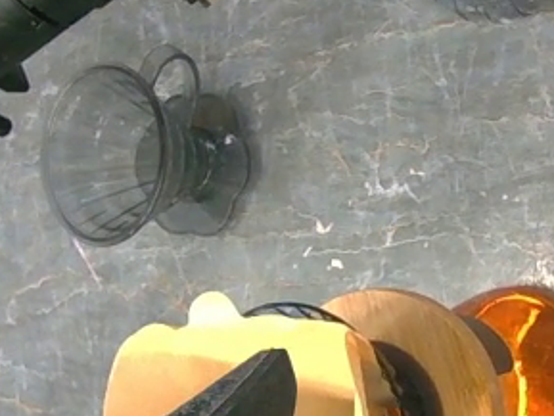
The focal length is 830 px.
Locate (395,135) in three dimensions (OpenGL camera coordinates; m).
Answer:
(0.070, 0.042, -0.482)

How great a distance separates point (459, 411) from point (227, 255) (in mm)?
295

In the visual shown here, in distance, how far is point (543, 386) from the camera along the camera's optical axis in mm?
409

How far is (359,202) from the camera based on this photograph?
19.59 inches

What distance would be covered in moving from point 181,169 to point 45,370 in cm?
25.3

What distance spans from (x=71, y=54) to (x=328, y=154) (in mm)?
251

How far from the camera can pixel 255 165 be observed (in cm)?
55.1

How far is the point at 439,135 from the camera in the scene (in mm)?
463

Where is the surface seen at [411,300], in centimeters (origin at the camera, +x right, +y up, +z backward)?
(5.1, -3.5, -30.9)

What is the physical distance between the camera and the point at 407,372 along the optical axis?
0.988 feet

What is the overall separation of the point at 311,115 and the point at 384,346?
0.786 feet

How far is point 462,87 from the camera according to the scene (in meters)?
0.456

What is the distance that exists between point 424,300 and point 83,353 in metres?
0.401

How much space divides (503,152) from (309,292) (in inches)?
6.05

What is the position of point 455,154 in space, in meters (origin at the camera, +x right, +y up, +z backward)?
(0.099, 0.030, -0.456)

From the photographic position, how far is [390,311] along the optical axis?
1.025 ft

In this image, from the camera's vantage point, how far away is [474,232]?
1.464ft

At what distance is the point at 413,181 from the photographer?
0.474m
